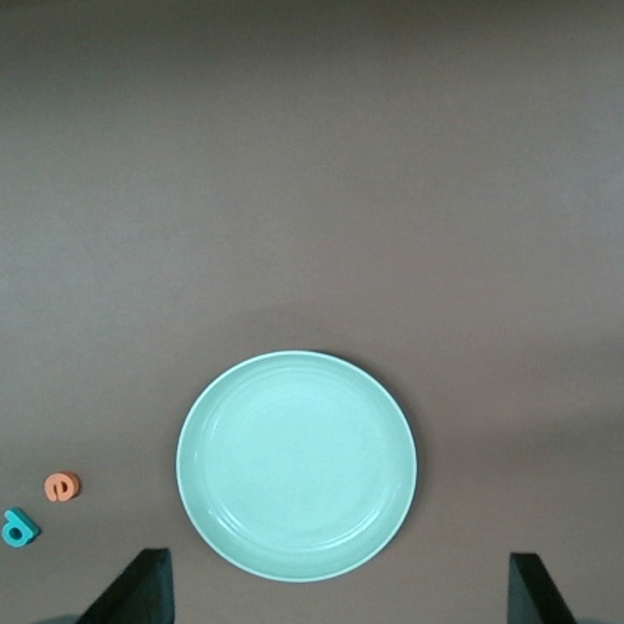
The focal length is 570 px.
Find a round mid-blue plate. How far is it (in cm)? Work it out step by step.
Location: (296, 454)
Opposite edges: (178, 465), (416, 465)
Size in pixels = 416 - 178 = 238 px
Physical size ~ 19.8 cm
Depth = focal length * physical size / size in pixels = 570 * 19.8 / 238 = 47.4 cm
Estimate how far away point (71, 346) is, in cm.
48.4
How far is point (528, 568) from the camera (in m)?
0.135
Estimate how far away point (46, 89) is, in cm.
45.9
